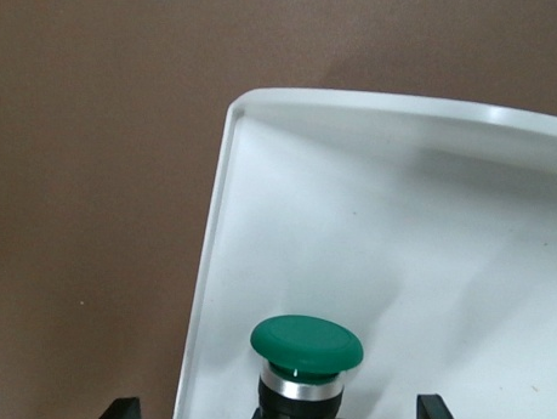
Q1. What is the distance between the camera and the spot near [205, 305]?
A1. 0.172 m.

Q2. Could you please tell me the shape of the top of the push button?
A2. Round, like a mushroom cap

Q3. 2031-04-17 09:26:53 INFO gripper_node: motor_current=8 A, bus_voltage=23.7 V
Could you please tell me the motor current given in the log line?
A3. 8 A

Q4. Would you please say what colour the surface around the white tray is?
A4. Brown

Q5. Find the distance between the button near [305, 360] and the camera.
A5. 0.144 m.

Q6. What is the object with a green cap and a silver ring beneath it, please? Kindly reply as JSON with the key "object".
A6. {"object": "push button"}

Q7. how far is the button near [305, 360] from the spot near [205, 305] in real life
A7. 0.046 m.

